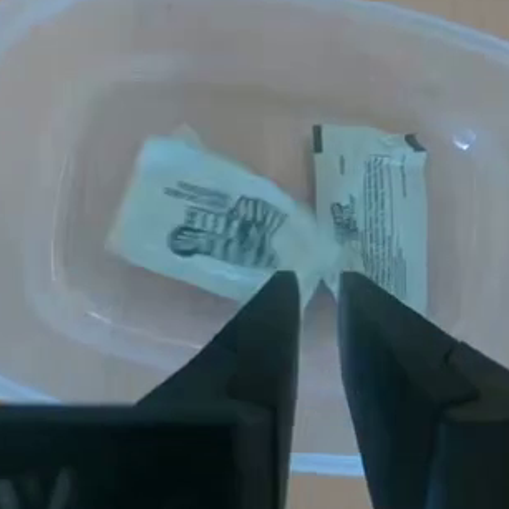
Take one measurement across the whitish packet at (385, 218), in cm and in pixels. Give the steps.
Actual span: about 3.0 cm
Edge pixels: (317, 218), (425, 218)
Span in pixels = 425 - 317 = 108 px
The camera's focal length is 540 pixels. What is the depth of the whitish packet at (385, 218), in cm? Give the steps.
Distance = focal length * actual span / span in pixels = 540 * 3.0 / 108 = 15.0 cm
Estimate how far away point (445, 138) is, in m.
0.157
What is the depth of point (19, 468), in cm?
3.4
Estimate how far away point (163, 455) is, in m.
0.034
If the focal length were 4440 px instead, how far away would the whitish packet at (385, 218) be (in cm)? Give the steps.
Distance = focal length * actual span / span in pixels = 4440 * 3.0 / 108 = 123.3 cm
